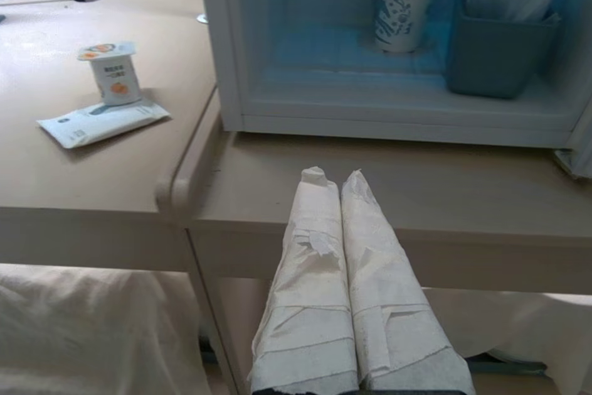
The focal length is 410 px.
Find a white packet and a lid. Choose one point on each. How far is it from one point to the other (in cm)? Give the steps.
White packet: at (101, 120), depth ≈ 46.4 cm
Lid: at (107, 50), depth ≈ 47.5 cm
Difference across the image ≈ 8.5 cm
Depth difference = 47.5 − 46.4 = 1.1 cm
Straight-line distance = √(difference across the image² + depth difference²) = √(8.5² + 1.1²) = 8.6 cm
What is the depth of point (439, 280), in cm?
41.1
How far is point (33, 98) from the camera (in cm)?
52.4
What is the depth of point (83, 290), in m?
0.70
